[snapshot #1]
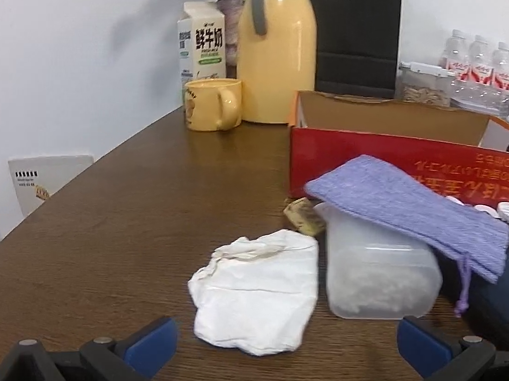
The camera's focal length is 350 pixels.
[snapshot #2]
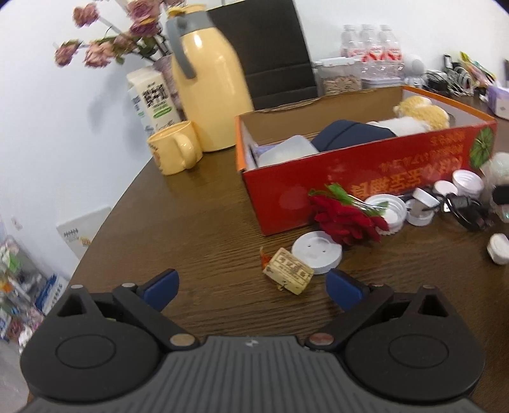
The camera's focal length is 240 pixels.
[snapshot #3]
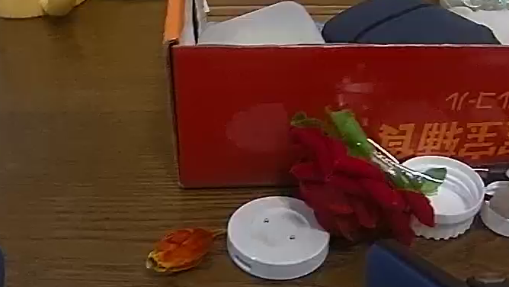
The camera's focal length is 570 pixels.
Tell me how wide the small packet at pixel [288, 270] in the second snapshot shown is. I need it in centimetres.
It's about 2.4 cm across.
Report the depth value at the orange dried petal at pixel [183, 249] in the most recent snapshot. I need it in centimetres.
Roughly 21.0 cm from the viewpoint.
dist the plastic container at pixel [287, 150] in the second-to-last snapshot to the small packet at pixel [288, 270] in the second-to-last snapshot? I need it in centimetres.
My estimate is 13.1 cm.
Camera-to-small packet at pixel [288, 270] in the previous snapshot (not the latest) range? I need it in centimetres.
That's 16.3 cm.
